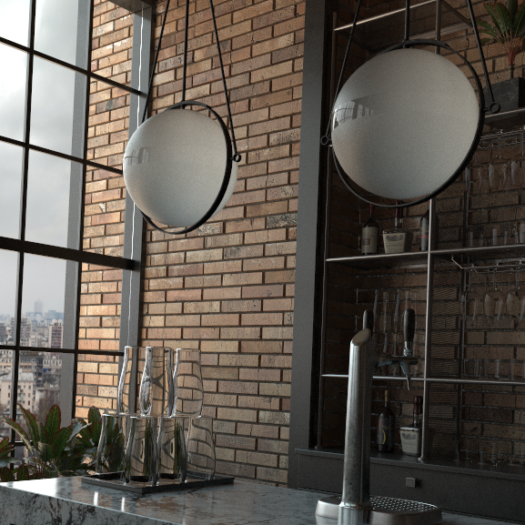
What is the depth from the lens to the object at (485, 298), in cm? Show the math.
Edges: (484, 271), (484, 319)
True size parallel to the image plane ≈ 22.1 cm
Apparent size = 319 - 271 = 48 px
Focal length ≈ 810 px
Distance from the camera = focal length * true size / apparent size = 810 * 22.1 / 48 = 372.9 cm
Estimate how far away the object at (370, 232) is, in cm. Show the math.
Edges: (372, 203), (368, 255)
True size parallel to the image plane ≈ 25.8 cm
Apparent size = sqrt((372 - 368)^2 + (255 - 203)^2) = 52 px
Distance from the camera = focal length * true size / apparent size = 810 * 25.8 / 52 = 401.9 cm
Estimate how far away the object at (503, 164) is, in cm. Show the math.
Edges: (499, 129), (499, 189)
True size parallel to the image plane ≈ 26.0 cm
Apparent size = 189 - 129 = 60 px
Distance from the camera = focal length * true size / apparent size = 810 * 26.0 / 60 = 351.0 cm
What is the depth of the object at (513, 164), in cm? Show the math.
Edges: (513, 138), (513, 190)
True size parallel to the image plane ≈ 23.4 cm
Apparent size = 190 - 138 = 52 px
Distance from the camera = focal length * true size / apparent size = 810 * 23.4 / 52 = 364.5 cm
